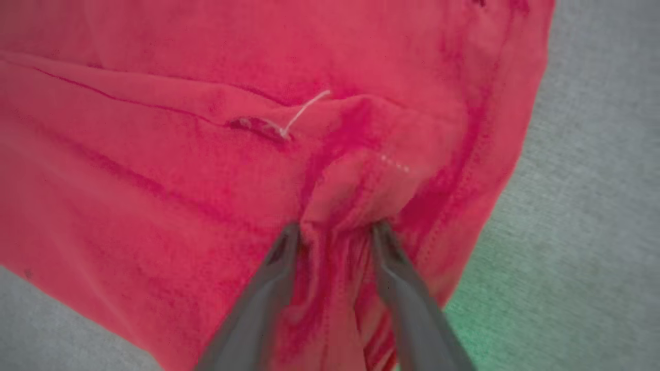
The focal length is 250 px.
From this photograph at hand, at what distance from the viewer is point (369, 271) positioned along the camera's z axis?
0.10m

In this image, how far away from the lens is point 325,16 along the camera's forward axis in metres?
0.11

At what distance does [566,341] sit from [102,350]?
20.2 cm

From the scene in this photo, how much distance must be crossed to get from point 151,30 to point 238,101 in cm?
6.7

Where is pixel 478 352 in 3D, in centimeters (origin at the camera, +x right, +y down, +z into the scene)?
(5.7, 6.4, 9.4)

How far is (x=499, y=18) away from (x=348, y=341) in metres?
0.14

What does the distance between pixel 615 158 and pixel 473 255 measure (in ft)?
0.23

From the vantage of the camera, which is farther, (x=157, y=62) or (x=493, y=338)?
(x=157, y=62)

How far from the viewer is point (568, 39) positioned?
0.10m

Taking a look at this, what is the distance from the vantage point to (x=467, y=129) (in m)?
0.10

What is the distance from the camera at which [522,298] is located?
94mm

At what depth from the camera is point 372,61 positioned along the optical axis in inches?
4.21

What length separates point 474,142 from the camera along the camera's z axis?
97 millimetres

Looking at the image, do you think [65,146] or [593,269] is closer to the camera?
[593,269]

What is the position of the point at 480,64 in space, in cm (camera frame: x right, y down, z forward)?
(6.0, -4.8, 10.0)

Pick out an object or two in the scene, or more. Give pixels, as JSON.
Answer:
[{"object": "loose pale thread", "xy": [317, 98]}]

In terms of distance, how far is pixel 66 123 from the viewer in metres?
0.13
